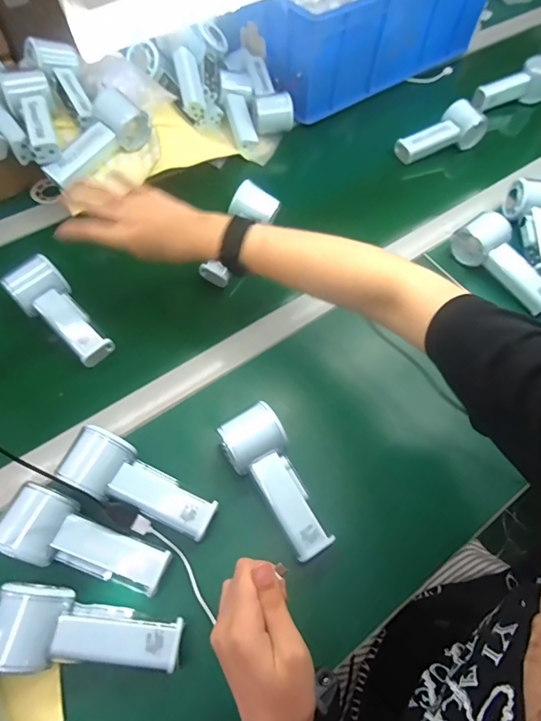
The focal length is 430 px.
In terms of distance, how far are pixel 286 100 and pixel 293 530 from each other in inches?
25.58

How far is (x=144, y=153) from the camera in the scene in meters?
0.610

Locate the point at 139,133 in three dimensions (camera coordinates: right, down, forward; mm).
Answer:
(-182, -316, 596)

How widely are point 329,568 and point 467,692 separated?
314 millimetres

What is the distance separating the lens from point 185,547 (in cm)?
41.7

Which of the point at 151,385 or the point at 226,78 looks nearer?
the point at 151,385

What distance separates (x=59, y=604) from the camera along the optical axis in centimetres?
35.7

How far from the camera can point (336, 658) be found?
534 millimetres

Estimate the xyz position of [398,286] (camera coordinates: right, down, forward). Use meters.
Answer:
(0.114, -0.067, 0.382)

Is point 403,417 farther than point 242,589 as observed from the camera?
Yes

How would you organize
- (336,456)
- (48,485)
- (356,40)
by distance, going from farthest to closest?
(356,40), (336,456), (48,485)

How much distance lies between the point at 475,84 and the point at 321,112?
0.462 metres

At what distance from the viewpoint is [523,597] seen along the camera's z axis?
0.948 ft

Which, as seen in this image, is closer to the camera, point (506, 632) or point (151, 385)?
point (506, 632)

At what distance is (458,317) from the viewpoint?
12.92 inches

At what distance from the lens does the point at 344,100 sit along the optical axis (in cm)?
79.3

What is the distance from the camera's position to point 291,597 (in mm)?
571

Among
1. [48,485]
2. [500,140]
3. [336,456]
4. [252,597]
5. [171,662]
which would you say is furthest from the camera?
[500,140]

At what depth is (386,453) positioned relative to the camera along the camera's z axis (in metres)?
0.568

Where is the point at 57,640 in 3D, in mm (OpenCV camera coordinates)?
(-171, 226, 345)

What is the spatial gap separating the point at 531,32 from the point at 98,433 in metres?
1.342

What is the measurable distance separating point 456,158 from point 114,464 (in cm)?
74.6

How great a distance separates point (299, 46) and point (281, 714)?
0.853 meters
